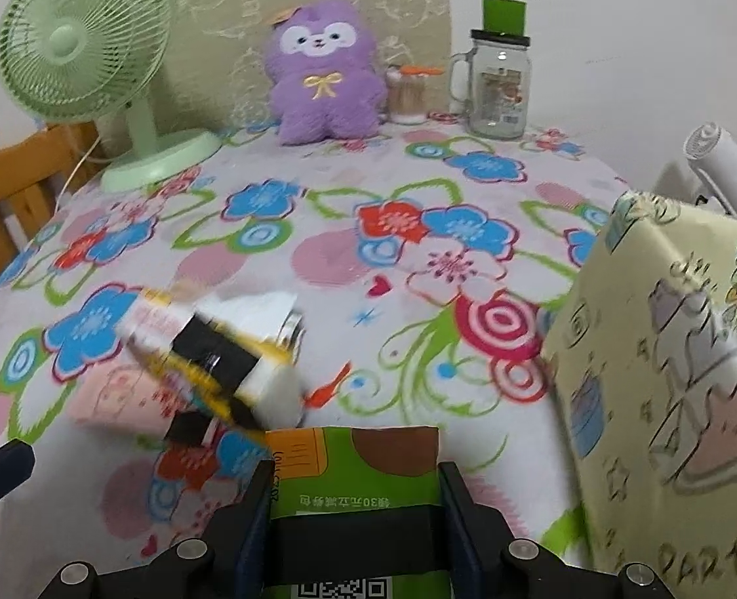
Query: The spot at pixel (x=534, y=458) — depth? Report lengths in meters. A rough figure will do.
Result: 0.15 m
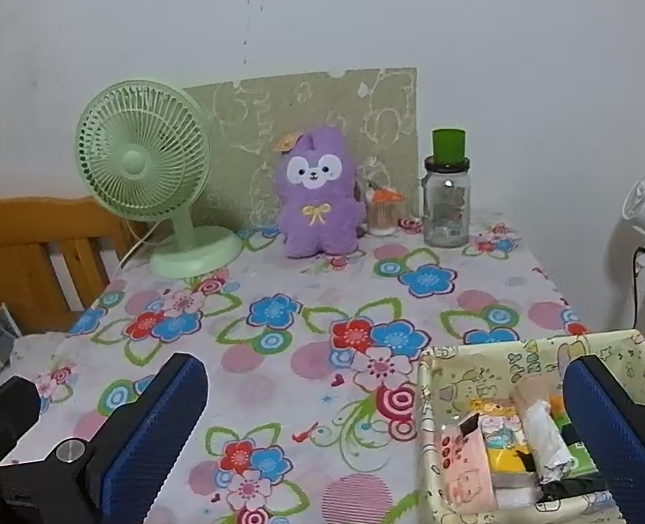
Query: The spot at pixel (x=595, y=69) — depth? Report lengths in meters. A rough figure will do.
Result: 0.64 m
